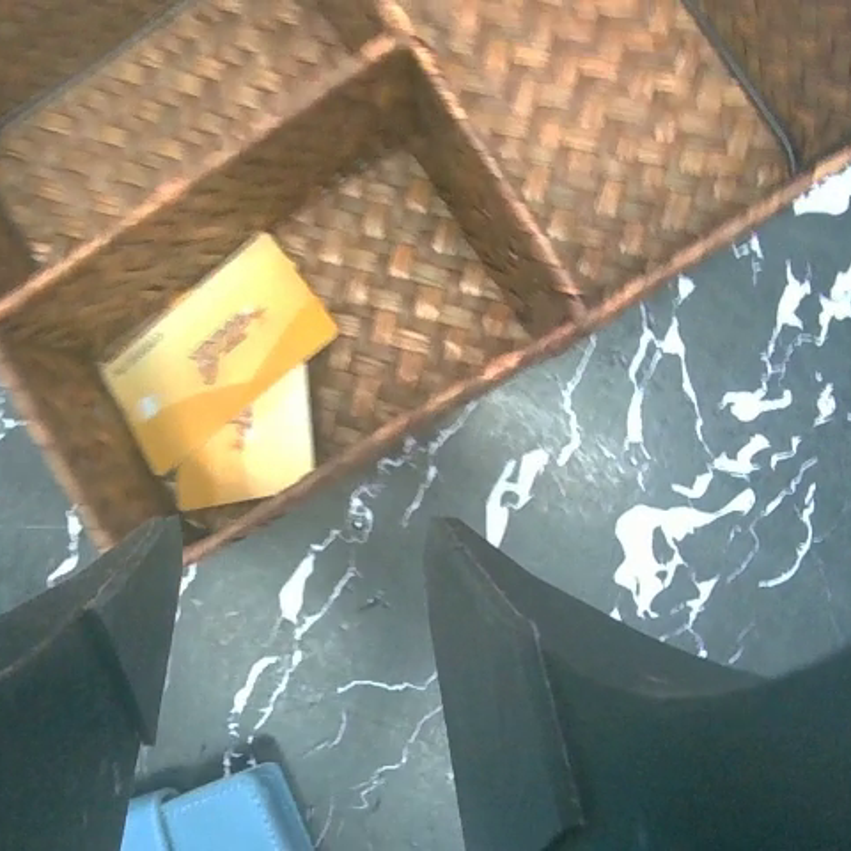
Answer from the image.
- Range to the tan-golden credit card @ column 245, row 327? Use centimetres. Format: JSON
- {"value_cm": 27.9}
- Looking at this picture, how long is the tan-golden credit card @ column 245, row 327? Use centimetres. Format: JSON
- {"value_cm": 8.6}
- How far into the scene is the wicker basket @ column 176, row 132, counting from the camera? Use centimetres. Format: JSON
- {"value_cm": 29.9}
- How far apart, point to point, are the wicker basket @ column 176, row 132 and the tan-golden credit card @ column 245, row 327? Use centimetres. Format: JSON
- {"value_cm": 8.7}
